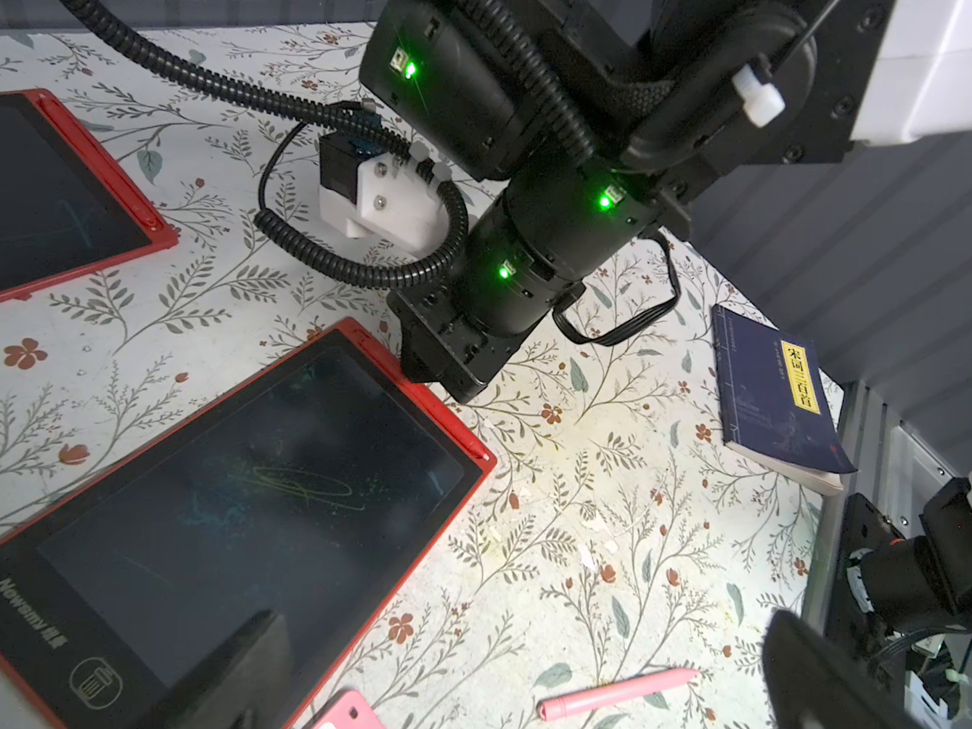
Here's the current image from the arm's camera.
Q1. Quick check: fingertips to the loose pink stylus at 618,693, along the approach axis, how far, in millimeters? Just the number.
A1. 114

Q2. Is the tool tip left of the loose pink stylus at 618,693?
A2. Yes.

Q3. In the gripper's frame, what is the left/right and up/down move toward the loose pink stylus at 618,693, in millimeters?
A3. 58 right, 214 down

